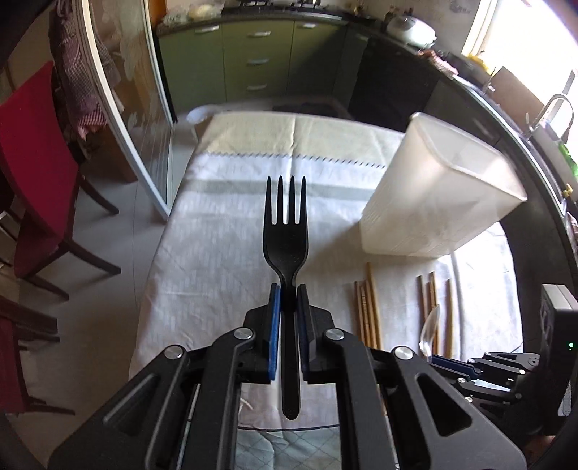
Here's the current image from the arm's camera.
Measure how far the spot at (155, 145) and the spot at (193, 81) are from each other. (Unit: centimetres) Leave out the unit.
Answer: 63.3
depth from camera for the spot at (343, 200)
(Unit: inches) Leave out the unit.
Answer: 11.4
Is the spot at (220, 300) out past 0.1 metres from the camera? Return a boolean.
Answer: True
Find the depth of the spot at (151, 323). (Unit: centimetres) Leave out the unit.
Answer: 19.9
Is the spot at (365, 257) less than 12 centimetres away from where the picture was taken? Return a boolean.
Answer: False
